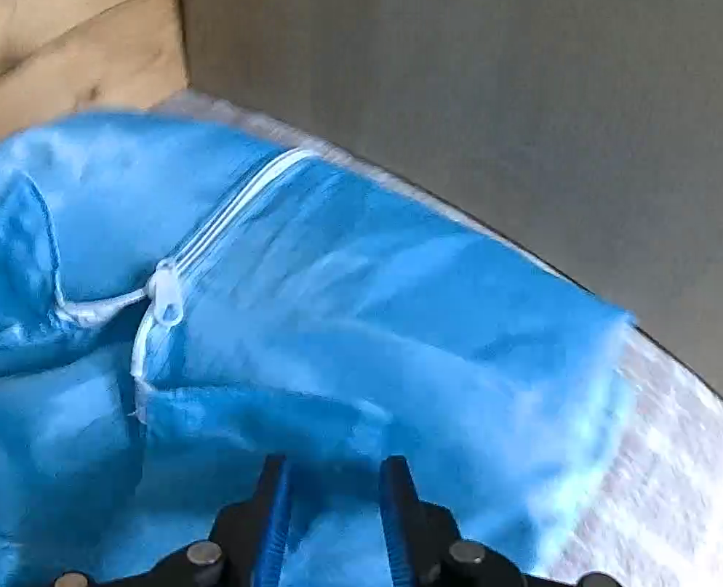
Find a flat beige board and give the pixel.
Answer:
[552,86]

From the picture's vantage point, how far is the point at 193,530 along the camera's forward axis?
0.325ft

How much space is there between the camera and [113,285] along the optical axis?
15.6 centimetres

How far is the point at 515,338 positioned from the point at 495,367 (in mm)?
14

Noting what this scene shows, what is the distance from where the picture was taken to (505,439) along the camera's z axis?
0.119 meters

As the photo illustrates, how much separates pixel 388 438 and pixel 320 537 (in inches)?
1.32

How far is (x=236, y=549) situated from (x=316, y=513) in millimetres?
43

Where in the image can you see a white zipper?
[217,224]

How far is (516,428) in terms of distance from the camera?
122mm

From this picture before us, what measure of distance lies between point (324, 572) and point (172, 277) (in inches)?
4.39

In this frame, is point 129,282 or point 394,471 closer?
point 394,471

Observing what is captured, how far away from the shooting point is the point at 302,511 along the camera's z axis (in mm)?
111

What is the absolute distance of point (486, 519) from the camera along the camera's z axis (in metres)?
0.107

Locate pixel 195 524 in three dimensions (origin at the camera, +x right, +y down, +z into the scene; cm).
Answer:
(-4.4, 6.0, 10.0)

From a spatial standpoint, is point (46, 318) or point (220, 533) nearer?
point (220, 533)

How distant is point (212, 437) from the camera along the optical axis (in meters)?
0.122

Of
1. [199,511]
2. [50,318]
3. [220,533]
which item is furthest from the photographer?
[50,318]

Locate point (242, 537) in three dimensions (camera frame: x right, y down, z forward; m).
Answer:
(-0.022, 0.046, 0.074)

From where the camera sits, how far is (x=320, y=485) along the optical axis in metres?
0.115
